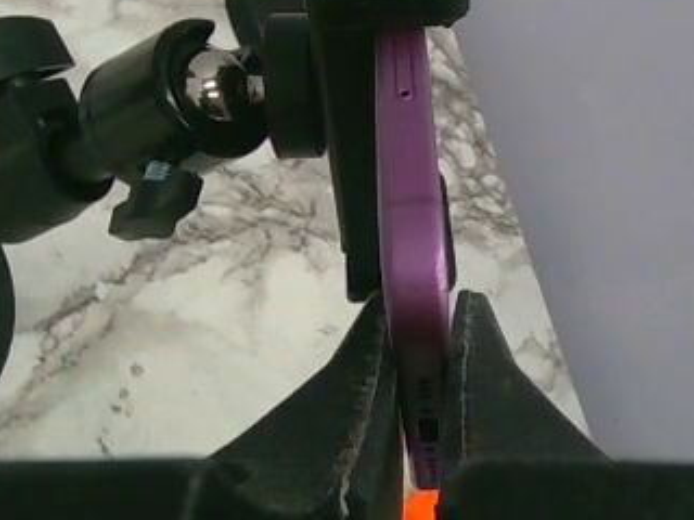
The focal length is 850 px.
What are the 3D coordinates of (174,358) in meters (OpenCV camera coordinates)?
(-0.076, 0.044, 0.402)

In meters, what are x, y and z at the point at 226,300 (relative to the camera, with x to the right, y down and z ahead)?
(-0.058, 0.019, 0.433)

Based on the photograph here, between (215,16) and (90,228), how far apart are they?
0.512 ft

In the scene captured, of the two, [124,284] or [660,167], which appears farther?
[660,167]

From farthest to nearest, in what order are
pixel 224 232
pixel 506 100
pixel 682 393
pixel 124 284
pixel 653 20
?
pixel 506 100
pixel 682 393
pixel 653 20
pixel 224 232
pixel 124 284

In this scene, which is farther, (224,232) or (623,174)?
(623,174)

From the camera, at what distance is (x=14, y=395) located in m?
0.346

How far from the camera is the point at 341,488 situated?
6.9 centimetres

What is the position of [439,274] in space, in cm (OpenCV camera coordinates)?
(1.2, 0.2, 10.9)

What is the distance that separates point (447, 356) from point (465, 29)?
63.0 cm

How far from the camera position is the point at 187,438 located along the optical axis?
0.397 m

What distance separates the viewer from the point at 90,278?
38.1cm

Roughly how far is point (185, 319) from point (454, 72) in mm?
340

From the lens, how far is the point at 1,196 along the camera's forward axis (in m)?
0.206

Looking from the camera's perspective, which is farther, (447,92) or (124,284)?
(447,92)

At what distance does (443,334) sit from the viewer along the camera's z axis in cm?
11.1

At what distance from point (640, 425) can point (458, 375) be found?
621 mm

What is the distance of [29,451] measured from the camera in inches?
13.59

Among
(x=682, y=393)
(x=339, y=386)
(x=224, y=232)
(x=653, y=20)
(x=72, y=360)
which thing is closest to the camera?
(x=339, y=386)

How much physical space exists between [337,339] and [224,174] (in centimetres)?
11.0

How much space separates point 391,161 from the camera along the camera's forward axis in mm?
116

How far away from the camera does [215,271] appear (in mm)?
432

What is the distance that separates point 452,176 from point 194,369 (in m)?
0.275
